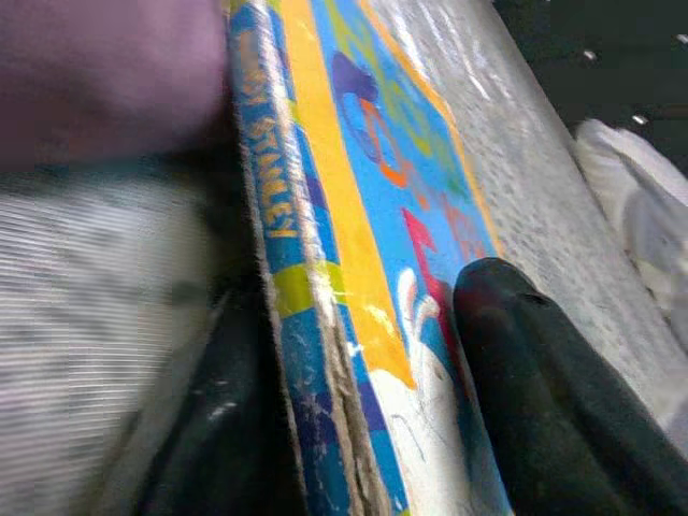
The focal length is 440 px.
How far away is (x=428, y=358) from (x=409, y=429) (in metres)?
0.020

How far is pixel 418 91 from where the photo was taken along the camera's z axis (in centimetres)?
20.7

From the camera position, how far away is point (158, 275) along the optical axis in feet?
0.279

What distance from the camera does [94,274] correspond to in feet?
0.254

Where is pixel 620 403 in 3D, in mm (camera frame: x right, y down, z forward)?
(38, 20, 60)

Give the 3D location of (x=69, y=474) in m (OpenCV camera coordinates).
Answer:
(-0.040, 0.031, 0.064)

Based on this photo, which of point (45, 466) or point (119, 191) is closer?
point (45, 466)

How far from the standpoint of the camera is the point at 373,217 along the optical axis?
99 millimetres

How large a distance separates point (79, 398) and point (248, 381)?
2.8 centimetres

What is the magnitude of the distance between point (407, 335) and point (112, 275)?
56mm

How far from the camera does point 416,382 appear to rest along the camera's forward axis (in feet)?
0.259

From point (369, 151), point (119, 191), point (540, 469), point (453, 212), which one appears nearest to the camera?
point (540, 469)

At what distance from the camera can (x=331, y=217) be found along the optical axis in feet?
0.251

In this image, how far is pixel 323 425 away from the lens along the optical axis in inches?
2.32

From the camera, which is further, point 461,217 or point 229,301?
point 461,217

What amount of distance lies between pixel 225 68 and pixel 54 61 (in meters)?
0.030

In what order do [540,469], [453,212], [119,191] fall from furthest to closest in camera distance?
1. [453,212]
2. [119,191]
3. [540,469]

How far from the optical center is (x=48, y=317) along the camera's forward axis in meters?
0.070

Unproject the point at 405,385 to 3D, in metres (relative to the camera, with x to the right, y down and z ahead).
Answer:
(0.010, 0.022, 0.075)

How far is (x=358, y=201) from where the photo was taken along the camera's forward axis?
0.095 meters

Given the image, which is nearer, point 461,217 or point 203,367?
point 203,367

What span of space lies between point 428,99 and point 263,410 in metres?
0.193
